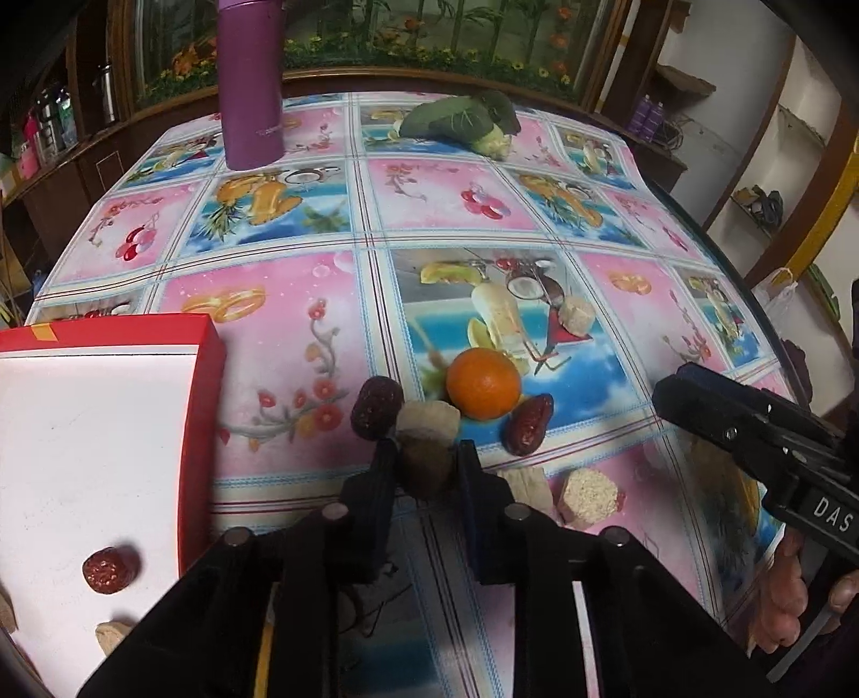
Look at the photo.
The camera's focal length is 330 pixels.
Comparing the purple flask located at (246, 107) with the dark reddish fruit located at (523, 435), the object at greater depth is the purple flask.
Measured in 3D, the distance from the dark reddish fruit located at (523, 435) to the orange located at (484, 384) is twenty-eight millimetres.
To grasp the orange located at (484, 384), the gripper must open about thirty-one millimetres.
